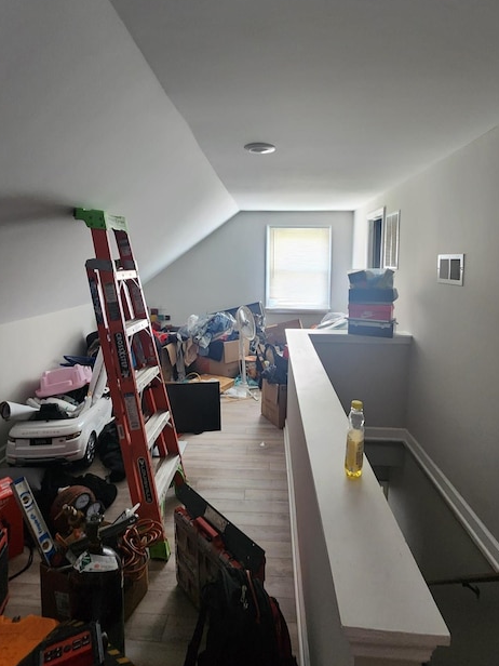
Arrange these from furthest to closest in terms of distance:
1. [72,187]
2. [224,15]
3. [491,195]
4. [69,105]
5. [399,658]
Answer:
[491,195], [72,187], [69,105], [224,15], [399,658]

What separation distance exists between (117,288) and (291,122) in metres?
1.18

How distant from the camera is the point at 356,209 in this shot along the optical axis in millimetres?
5388

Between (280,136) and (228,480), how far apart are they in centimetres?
213

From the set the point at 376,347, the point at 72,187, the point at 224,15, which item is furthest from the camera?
the point at 376,347

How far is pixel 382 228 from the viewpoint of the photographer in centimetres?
420

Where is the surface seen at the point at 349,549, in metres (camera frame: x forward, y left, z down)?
(0.95, -0.22, 0.47)

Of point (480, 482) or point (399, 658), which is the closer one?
point (399, 658)

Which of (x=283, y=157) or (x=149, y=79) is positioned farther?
(x=283, y=157)

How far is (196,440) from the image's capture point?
3256 millimetres

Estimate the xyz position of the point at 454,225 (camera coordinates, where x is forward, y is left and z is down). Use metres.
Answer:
(2.52, -1.30, -0.69)

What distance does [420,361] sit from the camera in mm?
3122

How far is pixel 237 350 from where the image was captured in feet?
16.2

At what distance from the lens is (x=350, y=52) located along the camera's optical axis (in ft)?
3.92

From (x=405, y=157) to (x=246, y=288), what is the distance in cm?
349

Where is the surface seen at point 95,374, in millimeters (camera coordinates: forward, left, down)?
(2880, 1090, 278)

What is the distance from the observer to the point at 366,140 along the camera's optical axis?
2.19 metres

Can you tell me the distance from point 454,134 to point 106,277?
1999 millimetres

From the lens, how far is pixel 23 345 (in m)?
3.11

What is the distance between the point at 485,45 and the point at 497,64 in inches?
7.0

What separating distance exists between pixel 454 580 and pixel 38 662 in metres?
1.68

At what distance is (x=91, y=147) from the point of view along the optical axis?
1532mm
